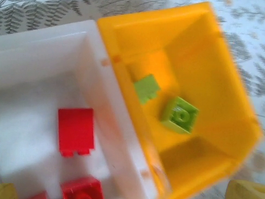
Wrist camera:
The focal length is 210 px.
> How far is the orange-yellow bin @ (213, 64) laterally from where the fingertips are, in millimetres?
right 94 mm
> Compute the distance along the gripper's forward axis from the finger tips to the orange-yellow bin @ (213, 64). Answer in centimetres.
14.3 cm
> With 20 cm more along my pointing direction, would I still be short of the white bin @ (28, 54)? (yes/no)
no
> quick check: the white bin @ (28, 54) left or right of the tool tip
left
